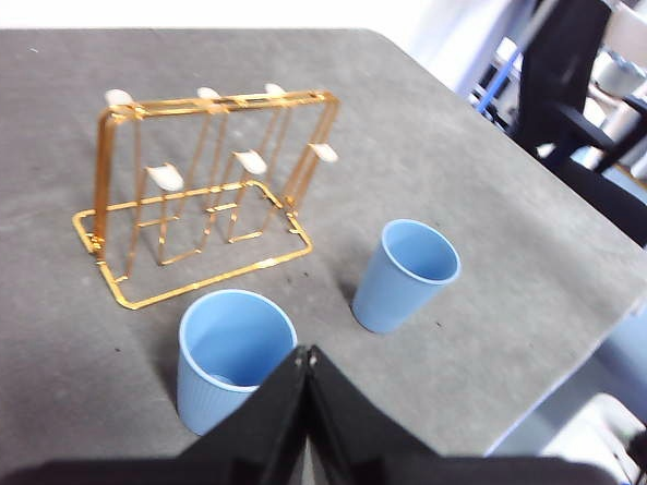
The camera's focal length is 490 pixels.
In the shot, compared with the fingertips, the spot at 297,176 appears higher.
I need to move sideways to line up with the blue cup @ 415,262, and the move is 11.1 cm right.
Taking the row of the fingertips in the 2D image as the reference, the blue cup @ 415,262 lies above it.
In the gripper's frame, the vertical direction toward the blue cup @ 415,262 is down.
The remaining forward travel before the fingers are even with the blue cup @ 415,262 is 35.9 cm.
